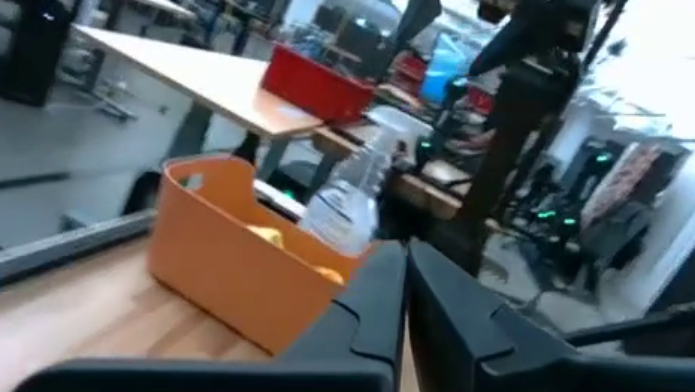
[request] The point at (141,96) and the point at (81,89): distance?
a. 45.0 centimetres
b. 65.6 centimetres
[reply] a
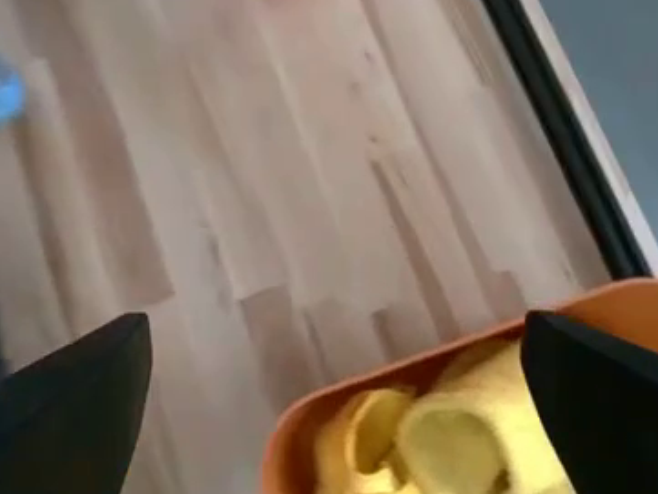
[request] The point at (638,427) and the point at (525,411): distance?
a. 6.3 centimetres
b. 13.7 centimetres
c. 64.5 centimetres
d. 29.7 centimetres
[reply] d
